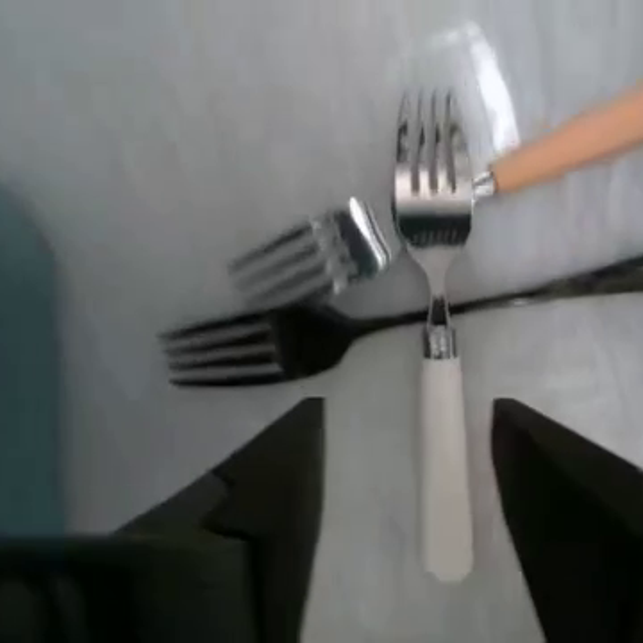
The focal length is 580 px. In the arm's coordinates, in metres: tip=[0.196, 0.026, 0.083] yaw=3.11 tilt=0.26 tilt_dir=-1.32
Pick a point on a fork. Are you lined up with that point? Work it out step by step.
Fork: pixel (272, 347)
Spot straight below the gripper: (405, 370)
Error right in the image ~ -0.036 m
Error up in the image ~ 0.008 m
Image right, in the arm's axes = (cos(yaw), sin(yaw)) = (cos(3.11), sin(3.11)) = (-1.000, 0.032)
Image up, in the arm's axes = (-sin(yaw), cos(yaw)) = (-0.032, -1.000)
Move = error right * image right + error up * image up = -0.036 * (-1.000, 0.032) + 0.008 * (-0.032, -1.000) = (0.036, -0.009) m
New position = tip + move = (0.196, 0.026) + (0.036, -0.009) = (0.232, 0.017) m
Distance to move = sqrt(0.036**2 + (-0.009)**2) = 0.037 m
Lined up (within 0.02 m)? 0.037 >= 0.02, so no
